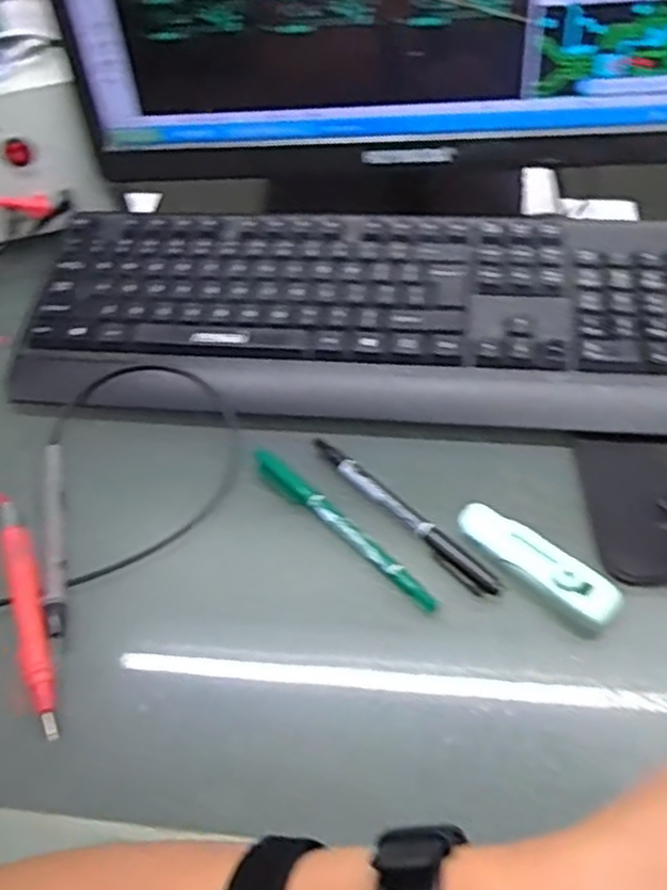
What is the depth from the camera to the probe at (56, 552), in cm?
43.2
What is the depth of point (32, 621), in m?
0.394
